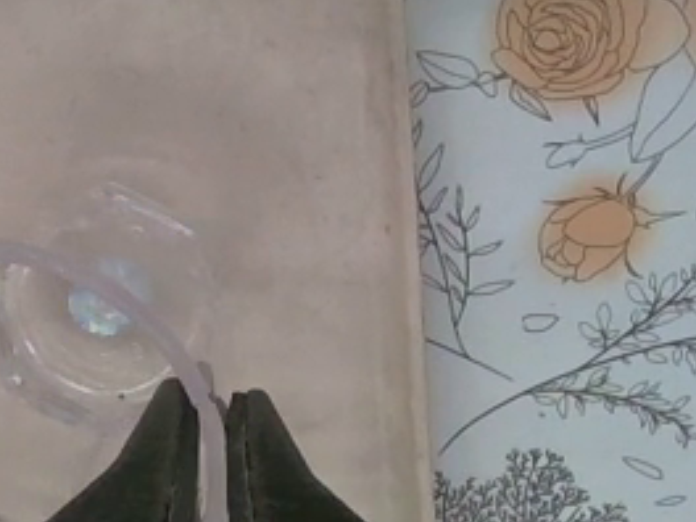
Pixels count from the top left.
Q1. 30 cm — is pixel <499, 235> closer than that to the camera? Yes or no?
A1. yes

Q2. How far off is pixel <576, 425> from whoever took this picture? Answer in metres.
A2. around 0.221 m

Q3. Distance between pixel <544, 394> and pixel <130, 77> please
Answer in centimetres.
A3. around 10.6 cm

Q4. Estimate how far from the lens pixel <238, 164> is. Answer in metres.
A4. around 0.204 m

